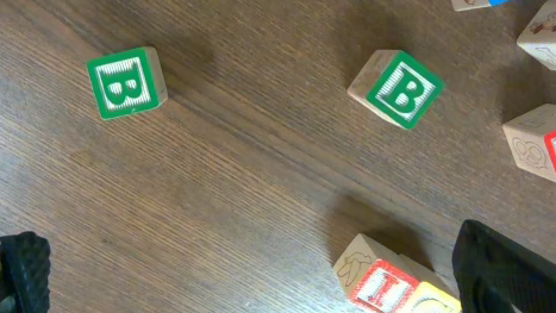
- the wooden cube at <555, 136> sideways correction: 17 cm right
- Cam-frame end effector up/down to face the red-faced cube at <378, 281>: Down
- lateral correction for the red-faced cube at <378, 281>: 8 cm right
- forward distance from fingertips along the approach axis to the red-faced cube at <378, 281>: 8 cm
